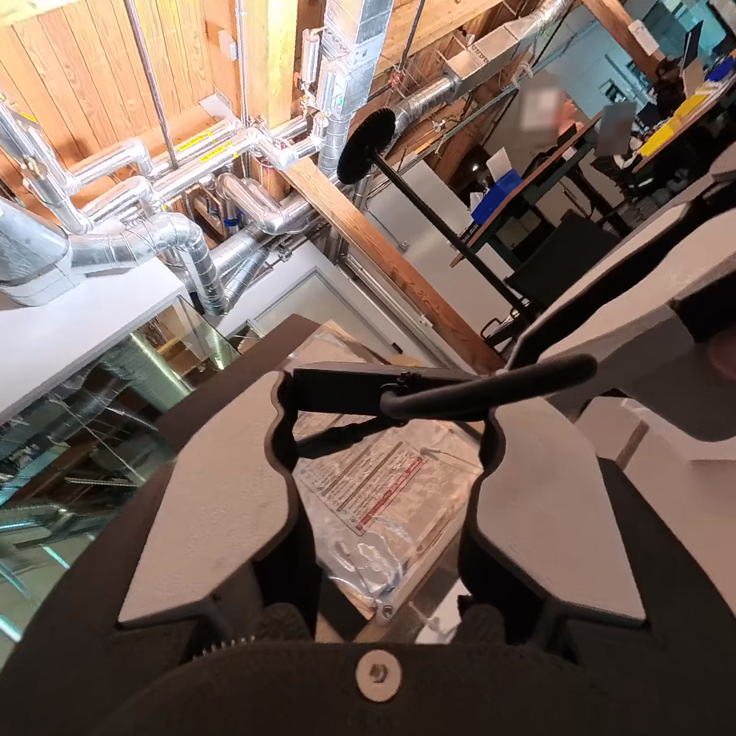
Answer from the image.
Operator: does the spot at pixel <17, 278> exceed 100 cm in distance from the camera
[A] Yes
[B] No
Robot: [A]
